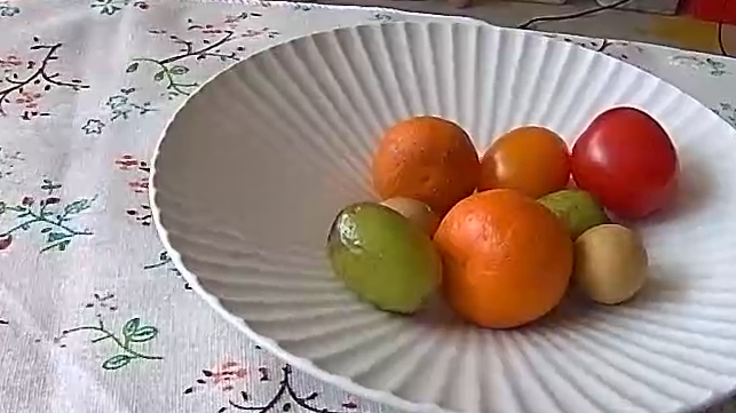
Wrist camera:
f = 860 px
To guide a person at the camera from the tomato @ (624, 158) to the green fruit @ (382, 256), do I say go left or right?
left
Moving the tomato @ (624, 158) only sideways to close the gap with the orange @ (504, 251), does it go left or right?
left
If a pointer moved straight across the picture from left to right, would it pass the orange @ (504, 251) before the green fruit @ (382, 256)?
no
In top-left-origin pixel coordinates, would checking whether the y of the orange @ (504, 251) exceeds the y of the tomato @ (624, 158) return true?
yes
